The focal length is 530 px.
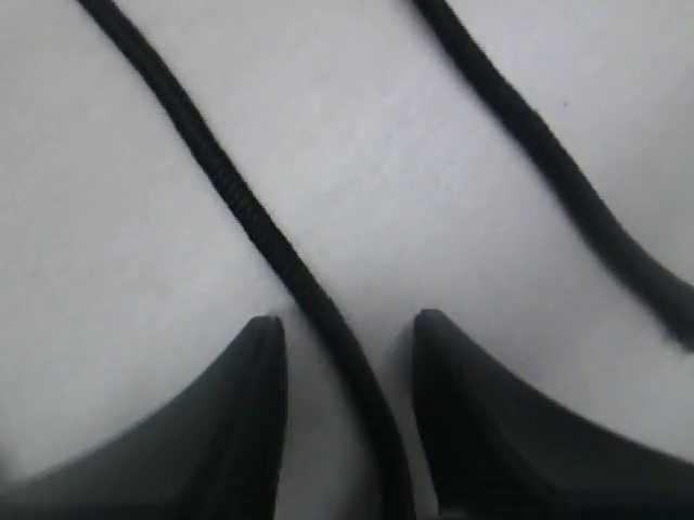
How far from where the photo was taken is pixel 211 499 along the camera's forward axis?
0.065m

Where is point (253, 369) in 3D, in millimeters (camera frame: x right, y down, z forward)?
(-16, 23, 93)

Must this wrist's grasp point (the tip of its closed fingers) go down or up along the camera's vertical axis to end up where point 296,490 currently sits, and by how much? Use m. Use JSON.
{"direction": "down", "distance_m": 0.023}

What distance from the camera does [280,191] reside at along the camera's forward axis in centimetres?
12.4

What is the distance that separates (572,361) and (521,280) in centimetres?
2.0

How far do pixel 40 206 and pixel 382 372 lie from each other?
0.088 meters

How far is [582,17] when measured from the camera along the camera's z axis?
0.416 feet

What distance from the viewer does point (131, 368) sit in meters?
0.120

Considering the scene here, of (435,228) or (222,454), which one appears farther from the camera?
(435,228)

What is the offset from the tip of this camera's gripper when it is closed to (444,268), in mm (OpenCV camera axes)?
(21, -25, 1)

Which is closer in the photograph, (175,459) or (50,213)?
(175,459)

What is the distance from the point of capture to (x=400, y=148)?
0.409ft

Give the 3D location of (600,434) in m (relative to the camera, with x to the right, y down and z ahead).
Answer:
(0.032, 0.025, 0.068)

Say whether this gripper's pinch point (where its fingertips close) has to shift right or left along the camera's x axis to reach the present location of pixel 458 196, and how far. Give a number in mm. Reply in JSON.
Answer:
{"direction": "right", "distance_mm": 24}

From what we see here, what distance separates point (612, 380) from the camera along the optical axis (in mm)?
117

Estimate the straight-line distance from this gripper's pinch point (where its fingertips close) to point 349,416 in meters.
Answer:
0.008

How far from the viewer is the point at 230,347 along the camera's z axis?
0.101 meters

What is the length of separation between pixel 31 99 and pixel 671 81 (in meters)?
0.150

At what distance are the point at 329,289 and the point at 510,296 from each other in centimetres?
4.1

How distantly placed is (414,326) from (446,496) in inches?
1.33

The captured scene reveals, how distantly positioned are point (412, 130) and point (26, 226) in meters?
0.093

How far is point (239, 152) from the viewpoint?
0.412 ft

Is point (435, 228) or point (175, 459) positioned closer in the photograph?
point (175, 459)

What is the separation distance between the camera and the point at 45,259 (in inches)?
4.89

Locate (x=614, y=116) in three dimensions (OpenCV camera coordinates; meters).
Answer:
(0.062, -0.027, 0.124)
